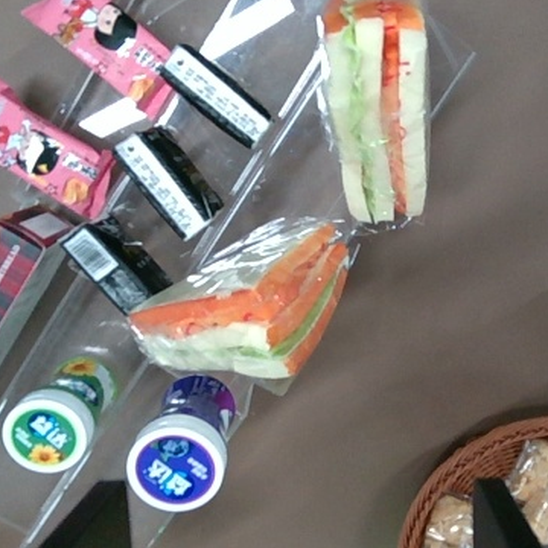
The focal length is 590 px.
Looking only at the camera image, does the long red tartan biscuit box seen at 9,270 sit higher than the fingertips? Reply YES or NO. YES.
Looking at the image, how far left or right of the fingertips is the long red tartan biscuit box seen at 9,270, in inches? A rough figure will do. That's 9 in to the left.
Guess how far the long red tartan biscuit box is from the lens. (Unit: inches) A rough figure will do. Its depth is about 17 in.
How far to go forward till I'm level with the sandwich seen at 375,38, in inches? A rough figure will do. 5 in along the approach axis.
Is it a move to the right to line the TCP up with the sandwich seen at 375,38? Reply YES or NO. YES
